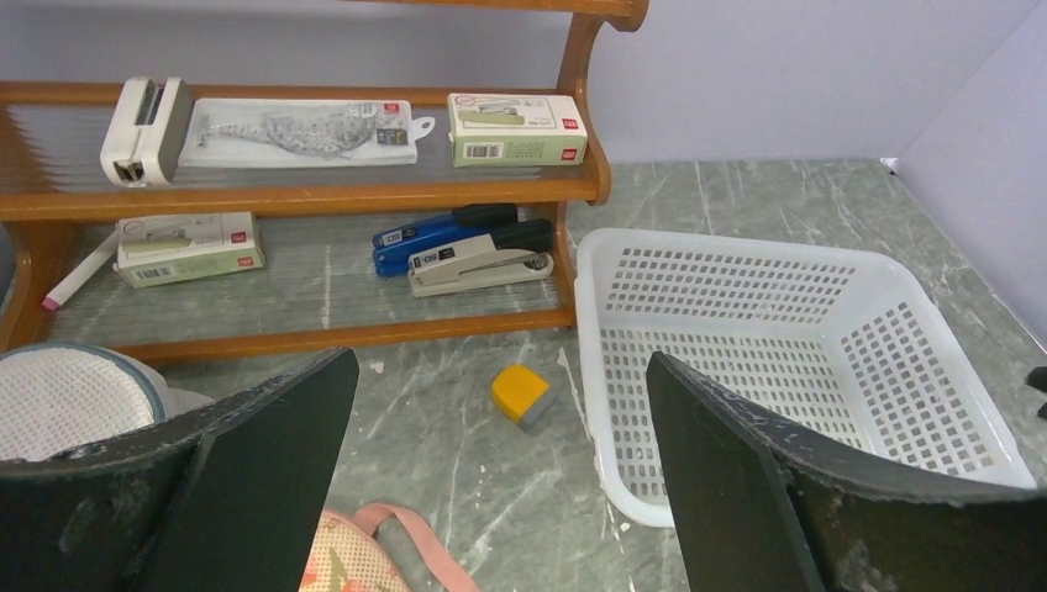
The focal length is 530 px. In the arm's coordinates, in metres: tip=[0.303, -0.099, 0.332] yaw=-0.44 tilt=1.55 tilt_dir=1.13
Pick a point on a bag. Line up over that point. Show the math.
Bag: at (351, 566)
Where the gripper would land: (452, 581)
Offset right in the image ≈ -0.071 m
Offset up in the image ≈ 0.000 m
Image right, in the arm's axes = (cos(yaw), sin(yaw)) = (cos(-0.44), sin(-0.44)) = (0.905, -0.426)
Image up, in the arm's axes = (-sin(yaw), cos(yaw)) = (0.426, 0.905)
Move = offset right × image right + offset up × image up = -0.071 × (0.905, -0.426) + 0.000 × (0.426, 0.905) = (-0.064, 0.030) m
New position = tip + move = (0.303, -0.099) + (-0.064, 0.030) = (0.239, -0.069) m
Length of the move = √((-0.064)² + 0.030²) = 0.071 m
Lined up already (within 0.02 m)? 0.071 ≥ 0.02, so no
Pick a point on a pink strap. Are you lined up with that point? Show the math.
Pink strap: at (372, 514)
Where the gripper would land: (452, 581)
Offset right in the image ≈ -0.066 m
Offset up in the image ≈ 0.043 m
Image right, in the arm's axes = (cos(yaw), sin(yaw)) = (cos(-0.44), sin(-0.44)) = (0.905, -0.426)
Image up, in the arm's axes = (-sin(yaw), cos(yaw)) = (0.426, 0.905)
Move = offset right × image right + offset up × image up = -0.066 × (0.905, -0.426) + 0.043 × (0.426, 0.905) = (-0.041, 0.067) m
New position = tip + move = (0.303, -0.099) + (-0.041, 0.067) = (0.262, -0.032) m
Length of the move = √((-0.041)² + 0.067²) = 0.079 m
Lined up (within 0.02 m)? 0.079 ≥ 0.02, so no
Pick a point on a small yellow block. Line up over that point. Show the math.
Small yellow block: at (517, 387)
Where the gripper would land: (452, 581)
Offset right in the image ≈ 0.045 m
Offset up in the image ≈ 0.155 m
Image right, in the arm's axes = (cos(yaw), sin(yaw)) = (cos(-0.44), sin(-0.44)) = (0.905, -0.426)
Image up, in the arm's axes = (-sin(yaw), cos(yaw)) = (0.426, 0.905)
Move = offset right × image right + offset up × image up = 0.045 × (0.905, -0.426) + 0.155 × (0.426, 0.905) = (0.107, 0.121) m
New position = tip + move = (0.303, -0.099) + (0.107, 0.121) = (0.410, 0.022) m
Length of the move = √(0.107² + 0.121²) = 0.162 m
Lined up already (within 0.02 m)? 0.162 ≥ 0.02, so no
